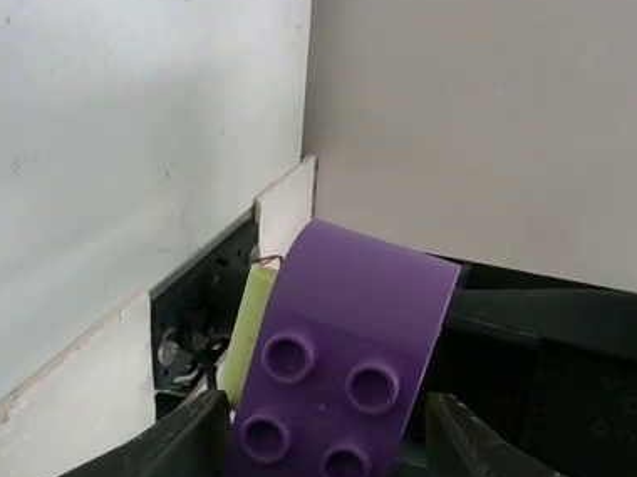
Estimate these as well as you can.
Query: For alignment with the chunky purple rounded block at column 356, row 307, what lateral step should the arm take? Use a full sentence.
Result: Seen from the wrist camera, the chunky purple rounded block is offset from the fingertips by 0.5 centimetres to the right.
